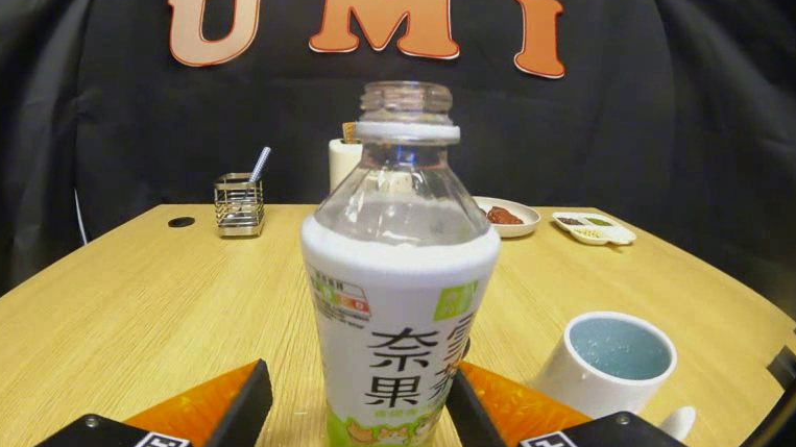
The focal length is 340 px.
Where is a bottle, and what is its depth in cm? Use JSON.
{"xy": [399, 296], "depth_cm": 8.3}
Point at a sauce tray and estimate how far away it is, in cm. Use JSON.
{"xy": [595, 228], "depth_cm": 52.7}
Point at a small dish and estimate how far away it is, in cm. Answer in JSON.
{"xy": [505, 215], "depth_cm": 59.6}
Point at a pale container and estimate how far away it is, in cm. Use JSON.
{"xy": [345, 158], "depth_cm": 43.4}
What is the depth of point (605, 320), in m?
0.157
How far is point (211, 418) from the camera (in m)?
0.090
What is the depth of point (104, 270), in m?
0.379
